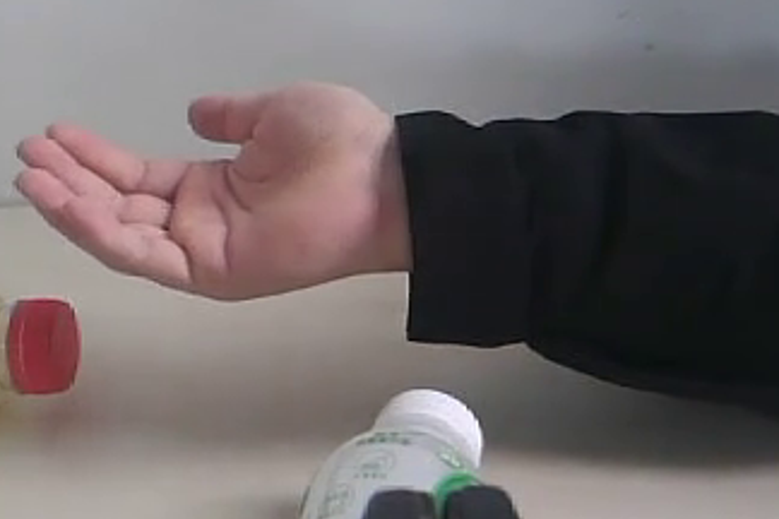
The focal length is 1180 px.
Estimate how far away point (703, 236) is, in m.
0.392
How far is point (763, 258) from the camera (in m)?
0.392
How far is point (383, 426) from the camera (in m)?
0.393
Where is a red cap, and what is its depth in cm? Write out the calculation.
Pixel: (46, 330)
Opposite edges: (44, 301), (44, 395)
Size in the image = 395 − 301 = 94 px
True size ≈ 3.9 cm
Distance = focal length × true size / size in the image = 1180 × 3.9 / 94 = 49.0 cm
